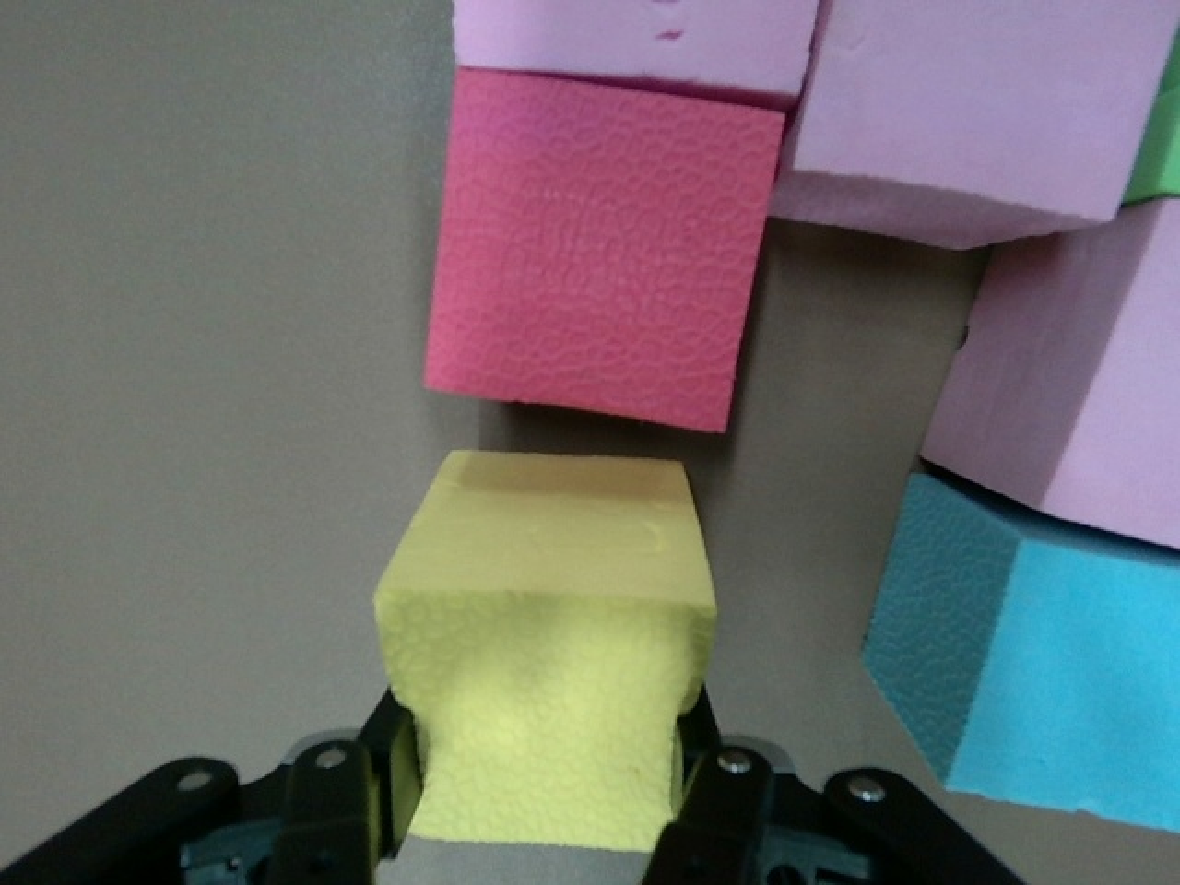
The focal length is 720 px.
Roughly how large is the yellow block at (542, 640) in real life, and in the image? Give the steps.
Physical size ≈ 8.5 cm
Edges: (532, 841), (553, 456)
Size in pixels = sqrt((553 - 532)^2 + (841 - 456)^2) = 386 px
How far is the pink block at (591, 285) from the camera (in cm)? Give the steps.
Physical size ≈ 5.7 cm
Edges: (574, 407), (621, 89)
Size in pixels = sqrt((621 - 574)^2 + (407 - 89)^2) = 321 px
Depth = focal length * physical size / size in pixels = 720 * 5.7 / 321 = 12.8 cm
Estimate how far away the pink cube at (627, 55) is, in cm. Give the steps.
Physical size ≈ 6.1 cm
Edges: (458, 55), (808, 55)
Size in pixels = 808 - 458 = 350 px
Depth = focal length * physical size / size in pixels = 720 * 6.1 / 350 = 12.5 cm
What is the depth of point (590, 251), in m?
0.131
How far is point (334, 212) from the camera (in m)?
0.188
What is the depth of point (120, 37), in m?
0.180
